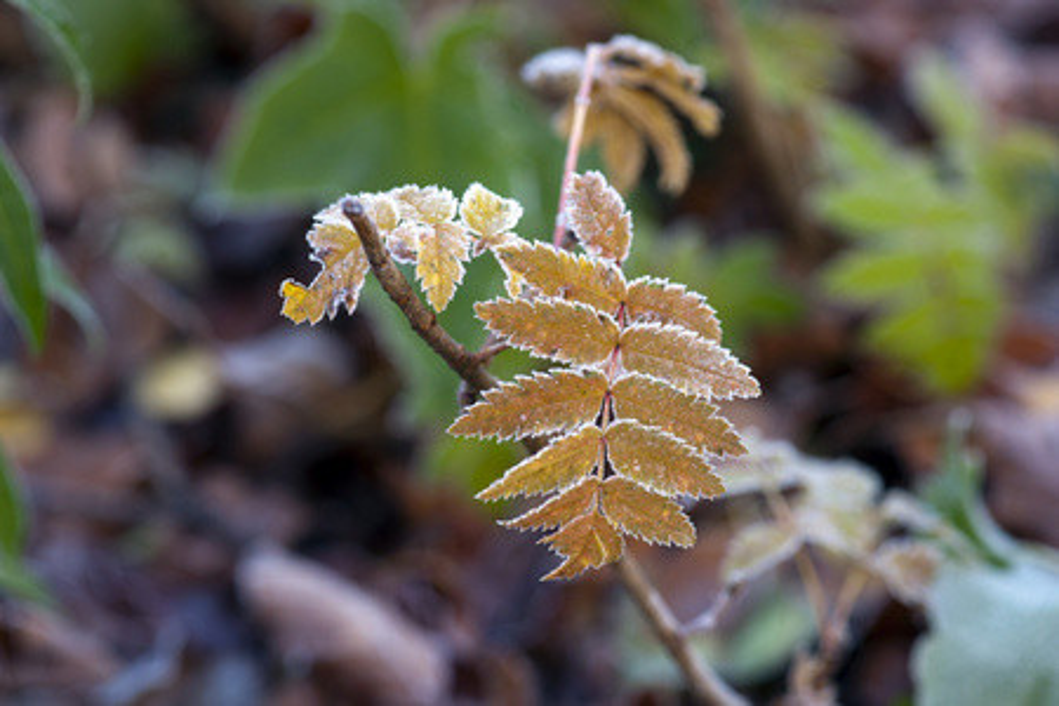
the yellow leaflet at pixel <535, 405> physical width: 0.8 cm
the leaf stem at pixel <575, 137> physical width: 0.2 cm
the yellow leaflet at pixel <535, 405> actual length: 2.3 cm
